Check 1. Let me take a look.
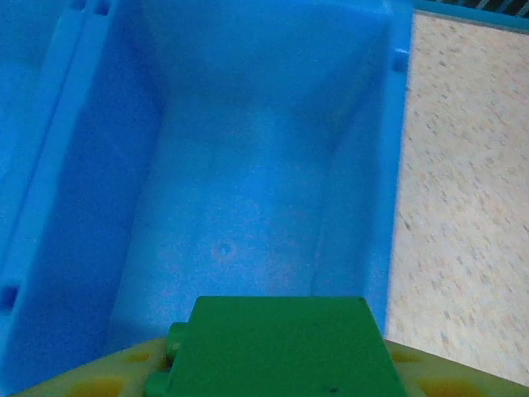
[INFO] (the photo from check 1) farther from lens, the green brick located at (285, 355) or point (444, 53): point (444, 53)
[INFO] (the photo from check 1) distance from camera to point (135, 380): 0.068 meters
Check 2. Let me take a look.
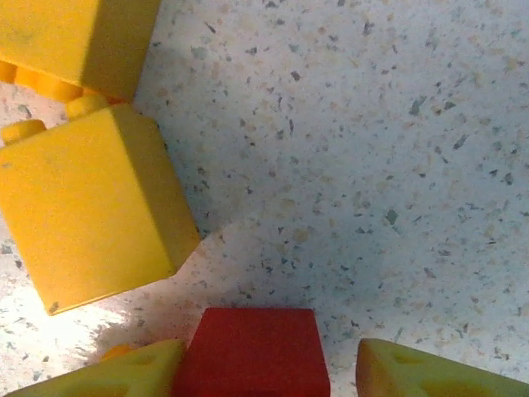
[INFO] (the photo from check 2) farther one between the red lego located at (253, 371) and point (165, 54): point (165, 54)
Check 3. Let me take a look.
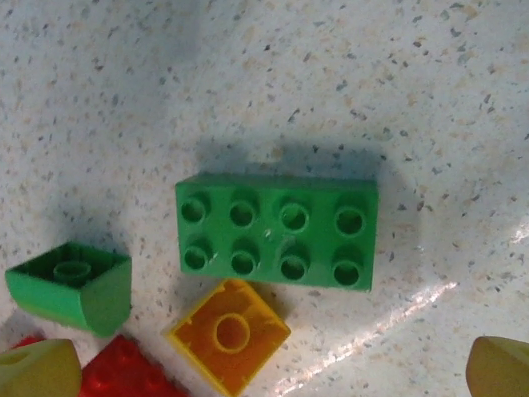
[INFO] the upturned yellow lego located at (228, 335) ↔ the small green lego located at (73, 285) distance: 0.061 meters
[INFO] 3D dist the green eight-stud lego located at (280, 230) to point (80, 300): 0.073 meters
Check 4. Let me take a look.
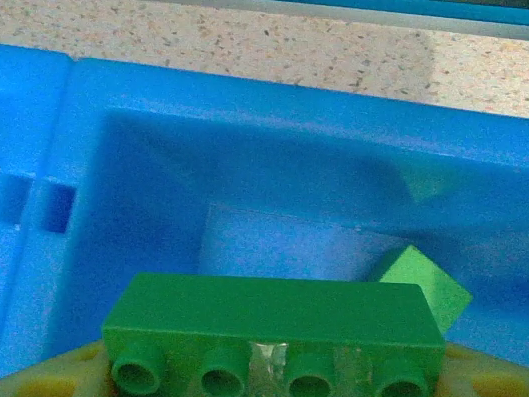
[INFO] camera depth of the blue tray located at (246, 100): 0.089 meters
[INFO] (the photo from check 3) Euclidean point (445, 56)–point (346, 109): 0.032 meters
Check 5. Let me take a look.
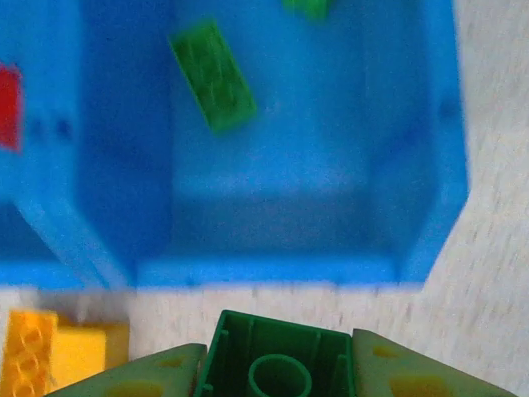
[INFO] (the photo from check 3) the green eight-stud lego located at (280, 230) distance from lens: 0.119 meters
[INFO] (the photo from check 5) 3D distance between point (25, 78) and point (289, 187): 0.149 meters
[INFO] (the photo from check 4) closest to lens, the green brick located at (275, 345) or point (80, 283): the green brick located at (275, 345)
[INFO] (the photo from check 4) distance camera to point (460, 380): 0.068 meters
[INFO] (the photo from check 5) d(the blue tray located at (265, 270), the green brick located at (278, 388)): 0.109 meters
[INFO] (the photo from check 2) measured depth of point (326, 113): 0.111 meters
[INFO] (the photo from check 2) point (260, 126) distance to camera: 0.112 meters
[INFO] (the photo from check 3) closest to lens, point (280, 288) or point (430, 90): point (430, 90)
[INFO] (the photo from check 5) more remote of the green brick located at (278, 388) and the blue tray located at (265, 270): the blue tray
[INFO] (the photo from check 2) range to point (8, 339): 0.122 meters
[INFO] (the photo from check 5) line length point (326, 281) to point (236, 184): 0.093 meters
